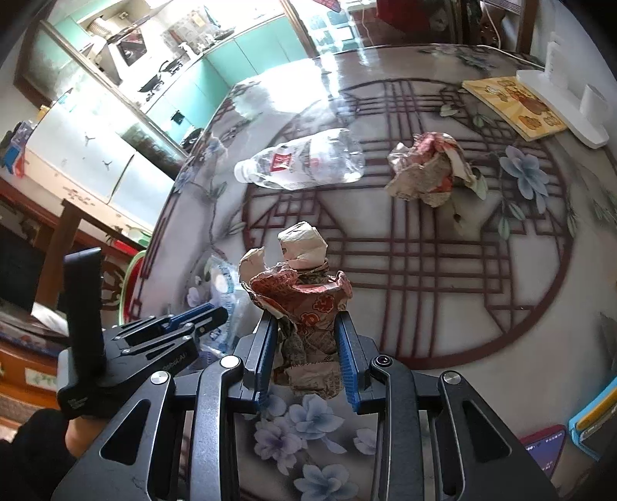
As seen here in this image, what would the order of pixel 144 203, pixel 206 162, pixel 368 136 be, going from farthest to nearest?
pixel 144 203 > pixel 206 162 > pixel 368 136

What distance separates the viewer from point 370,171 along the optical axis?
252 millimetres

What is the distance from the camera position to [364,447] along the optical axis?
0.482ft

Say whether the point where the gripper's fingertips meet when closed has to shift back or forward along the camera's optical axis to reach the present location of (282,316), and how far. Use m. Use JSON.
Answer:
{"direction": "back", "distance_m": 0.022}

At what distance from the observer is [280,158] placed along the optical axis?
0.24 meters

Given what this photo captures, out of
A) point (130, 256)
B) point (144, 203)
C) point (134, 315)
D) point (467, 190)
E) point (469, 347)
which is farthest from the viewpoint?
point (130, 256)

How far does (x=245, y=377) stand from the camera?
7.2cm

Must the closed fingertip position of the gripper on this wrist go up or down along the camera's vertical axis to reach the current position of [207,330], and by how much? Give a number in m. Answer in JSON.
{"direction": "down", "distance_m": 0.034}

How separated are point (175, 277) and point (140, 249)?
53.6 centimetres

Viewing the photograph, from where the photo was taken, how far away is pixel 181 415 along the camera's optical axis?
0.202ft

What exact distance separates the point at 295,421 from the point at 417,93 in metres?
0.46

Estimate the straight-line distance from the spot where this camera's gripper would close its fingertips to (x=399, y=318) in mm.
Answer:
98

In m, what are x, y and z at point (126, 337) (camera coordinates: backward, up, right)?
(-0.158, -0.076, -0.160)

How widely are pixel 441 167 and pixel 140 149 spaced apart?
2184 millimetres

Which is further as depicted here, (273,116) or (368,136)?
(273,116)

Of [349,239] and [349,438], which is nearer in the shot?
[349,438]

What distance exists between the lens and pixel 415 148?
0.17 m

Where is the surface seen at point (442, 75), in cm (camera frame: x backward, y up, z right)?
(-27.4, 31.3, 24.3)

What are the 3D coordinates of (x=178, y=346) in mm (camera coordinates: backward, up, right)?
(-140, -66, -88)

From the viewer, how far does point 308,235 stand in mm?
123

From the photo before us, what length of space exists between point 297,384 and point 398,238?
0.16 meters

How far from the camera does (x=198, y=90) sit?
72.93 inches

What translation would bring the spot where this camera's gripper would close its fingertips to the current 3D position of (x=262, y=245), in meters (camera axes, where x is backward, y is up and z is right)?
(-0.143, 0.045, -0.050)

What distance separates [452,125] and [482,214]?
13.9cm

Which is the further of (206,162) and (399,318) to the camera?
(206,162)

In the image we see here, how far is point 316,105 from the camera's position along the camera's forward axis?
35.0 cm

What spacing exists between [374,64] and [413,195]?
14.20 inches
